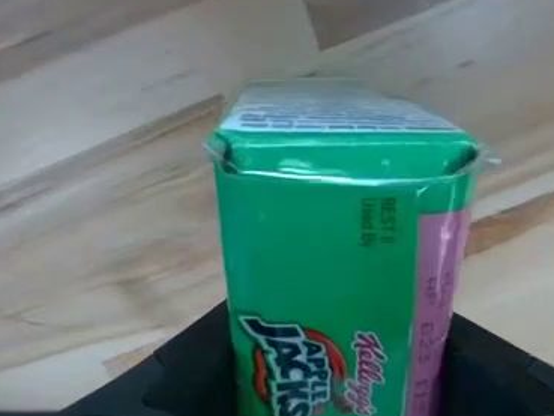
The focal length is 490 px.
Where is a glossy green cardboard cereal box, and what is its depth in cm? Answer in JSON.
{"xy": [347, 167], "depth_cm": 6.5}
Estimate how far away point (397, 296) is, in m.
0.071
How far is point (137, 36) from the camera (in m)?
0.172
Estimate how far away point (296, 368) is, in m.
0.075
